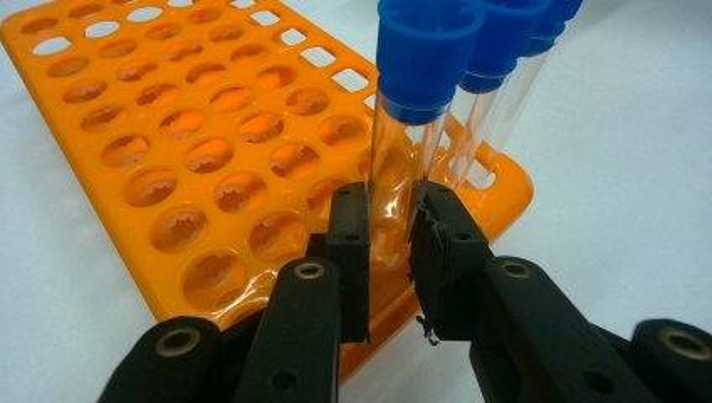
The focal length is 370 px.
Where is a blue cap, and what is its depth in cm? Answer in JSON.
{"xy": [425, 27], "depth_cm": 4.9}
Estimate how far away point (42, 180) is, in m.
0.187
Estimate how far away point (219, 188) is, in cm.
12.7
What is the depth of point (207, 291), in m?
0.107
